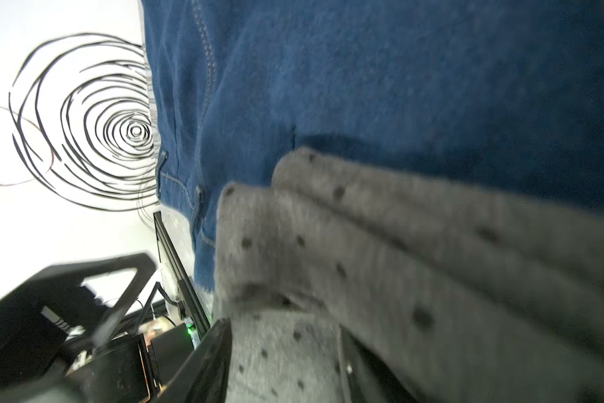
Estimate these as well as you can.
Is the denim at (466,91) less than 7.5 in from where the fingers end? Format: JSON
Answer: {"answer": true}
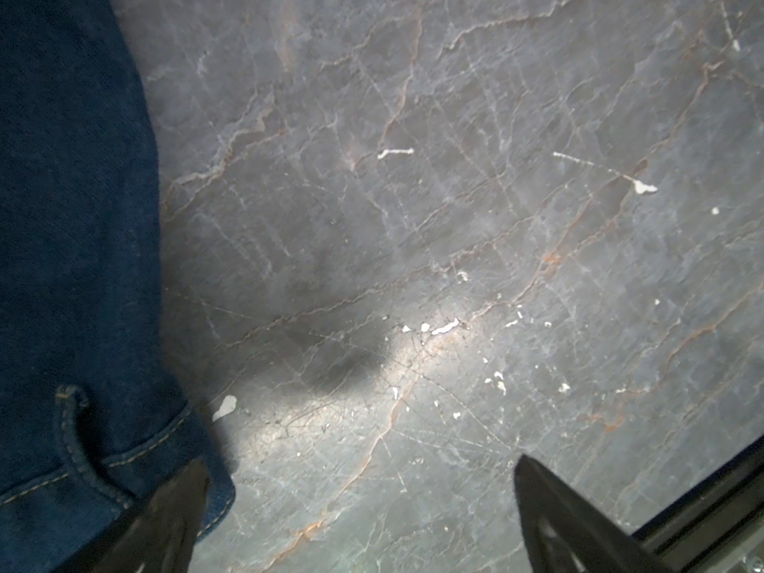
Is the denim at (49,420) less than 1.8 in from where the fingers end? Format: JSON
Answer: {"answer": false}
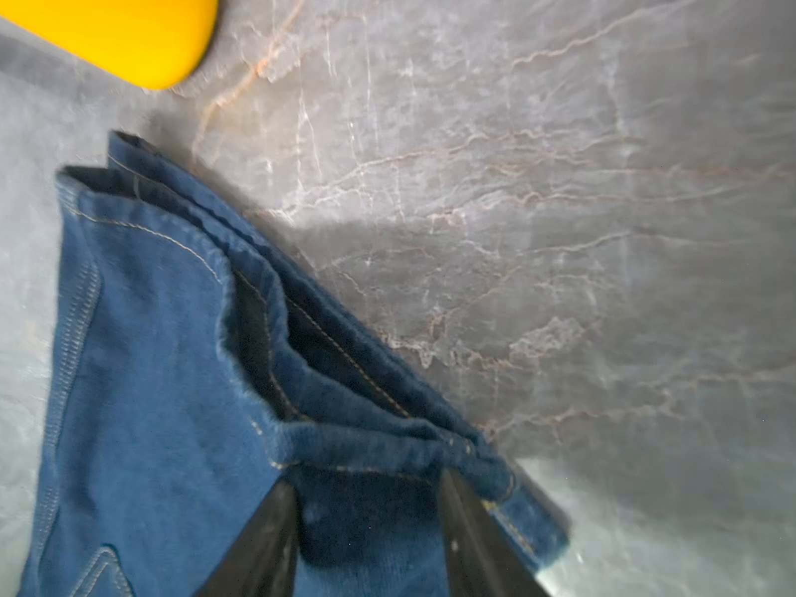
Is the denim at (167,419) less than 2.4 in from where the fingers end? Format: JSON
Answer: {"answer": false}
